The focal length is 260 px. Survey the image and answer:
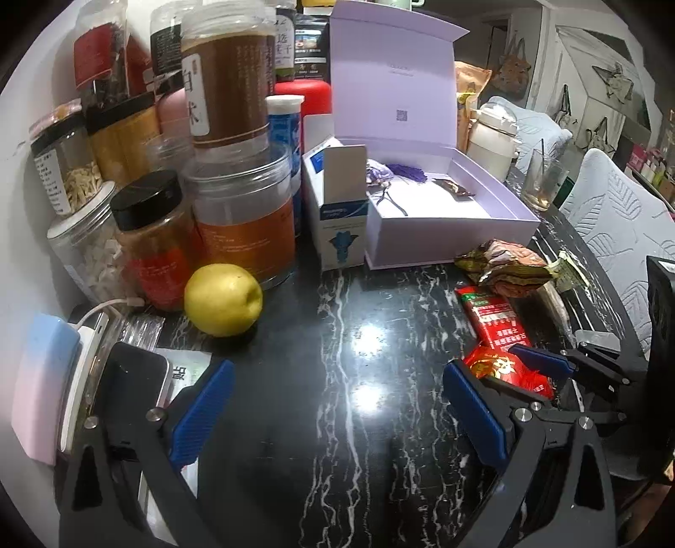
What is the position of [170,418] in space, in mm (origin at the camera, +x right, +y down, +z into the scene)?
(-53, 43, 62)

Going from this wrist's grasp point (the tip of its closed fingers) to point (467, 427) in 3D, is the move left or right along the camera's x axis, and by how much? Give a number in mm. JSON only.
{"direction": "right", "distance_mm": 50}

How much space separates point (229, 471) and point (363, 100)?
45.5 centimetres

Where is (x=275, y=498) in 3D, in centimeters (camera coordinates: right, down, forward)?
(-3.7, 13.0, 11.5)

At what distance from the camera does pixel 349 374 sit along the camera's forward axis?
0.176 metres

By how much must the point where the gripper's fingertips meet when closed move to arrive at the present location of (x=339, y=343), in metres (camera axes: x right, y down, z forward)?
(0.003, 0.009, 0.062)

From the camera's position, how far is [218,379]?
9.1 cm

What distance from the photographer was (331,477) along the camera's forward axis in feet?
0.418

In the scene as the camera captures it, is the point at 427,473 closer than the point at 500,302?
Yes

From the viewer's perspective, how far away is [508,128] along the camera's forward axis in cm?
31.4

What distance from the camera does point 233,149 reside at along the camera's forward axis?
0.145 meters

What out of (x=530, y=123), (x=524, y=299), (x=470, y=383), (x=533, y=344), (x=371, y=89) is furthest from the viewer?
(x=530, y=123)

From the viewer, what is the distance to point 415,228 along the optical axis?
0.217 metres

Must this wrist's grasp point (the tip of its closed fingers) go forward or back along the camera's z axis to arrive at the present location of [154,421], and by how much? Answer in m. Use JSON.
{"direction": "back", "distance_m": 0.071}

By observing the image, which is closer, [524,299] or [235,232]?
[235,232]

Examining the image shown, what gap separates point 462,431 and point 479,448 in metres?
0.103

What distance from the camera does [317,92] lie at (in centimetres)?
21.7

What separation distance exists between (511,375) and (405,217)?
14.8 centimetres

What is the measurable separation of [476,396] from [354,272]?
0.177m

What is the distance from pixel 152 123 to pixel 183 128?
0.035 m

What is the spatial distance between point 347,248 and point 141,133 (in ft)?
0.748

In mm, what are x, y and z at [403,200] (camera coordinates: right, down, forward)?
(92, -115, 331)

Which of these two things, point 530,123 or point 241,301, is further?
point 530,123

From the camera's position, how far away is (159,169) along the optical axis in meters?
0.174

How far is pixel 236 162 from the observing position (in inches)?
5.89

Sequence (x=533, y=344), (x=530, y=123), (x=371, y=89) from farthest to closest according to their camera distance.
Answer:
(x=530, y=123) → (x=371, y=89) → (x=533, y=344)

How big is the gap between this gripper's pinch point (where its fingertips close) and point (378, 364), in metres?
0.065
